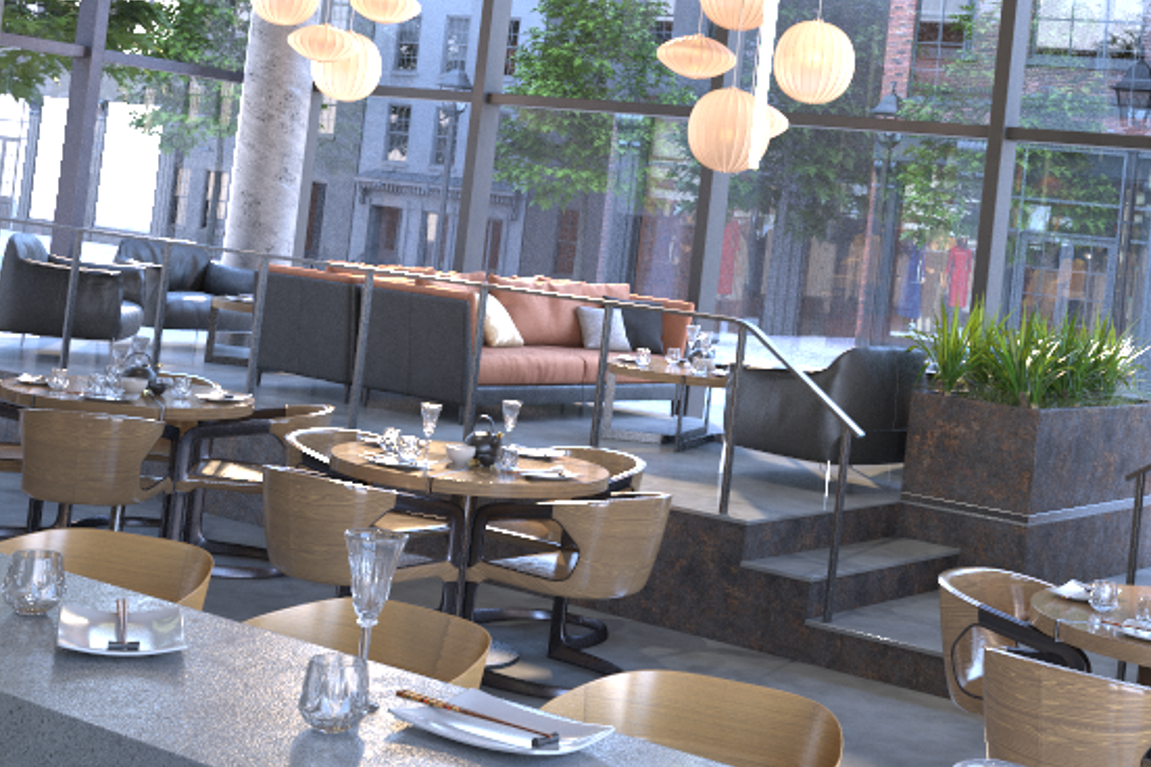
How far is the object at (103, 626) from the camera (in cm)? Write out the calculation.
Opposite edges: (56, 630), (184, 631)
Real size ≈ 18.2 cm
Size in pixels = √((184 - 56)² + (631 - 630)²) = 128 px
Focal length ≈ 1850 px
Depth = focal length × real size / size in pixels = 1850 × 18.2 / 128 = 263.0 cm
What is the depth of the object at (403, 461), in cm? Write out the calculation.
Opposite edges: (360, 455), (432, 466)
Real size ≈ 27.7 cm
Size in pixels = √((432 - 360)² + (466 - 455)²) = 73 px
Depth = focal length × real size / size in pixels = 1850 × 27.7 / 73 = 702.0 cm
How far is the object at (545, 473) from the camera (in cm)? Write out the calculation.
Opposite edges: (513, 474), (577, 474)
Real size ≈ 24.6 cm
Size in pixels = 577 - 513 = 64 px
Depth = focal length × real size / size in pixels = 1850 × 24.6 / 64 = 711.1 cm
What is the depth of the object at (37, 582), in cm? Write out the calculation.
Opposite edges: (33, 548), (33, 615)
Real size ≈ 9.9 cm
Size in pixels = 615 - 548 = 67 px
Depth = focal length × real size / size in pixels = 1850 × 9.9 / 67 = 273.4 cm
